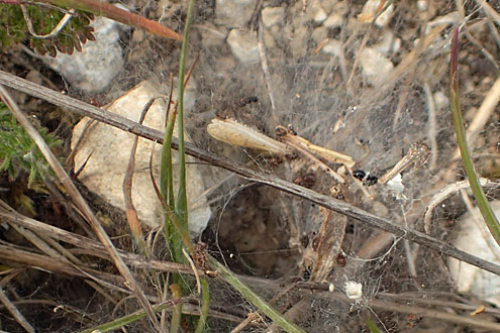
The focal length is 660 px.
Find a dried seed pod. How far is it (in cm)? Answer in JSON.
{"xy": [243, 136], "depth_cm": 14.4}
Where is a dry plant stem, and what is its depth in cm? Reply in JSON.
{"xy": [255, 175], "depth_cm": 13.2}
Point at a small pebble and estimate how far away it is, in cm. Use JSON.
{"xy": [234, 3], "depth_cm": 15.1}
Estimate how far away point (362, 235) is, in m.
0.146
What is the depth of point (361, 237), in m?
0.146
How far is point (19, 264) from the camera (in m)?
0.142
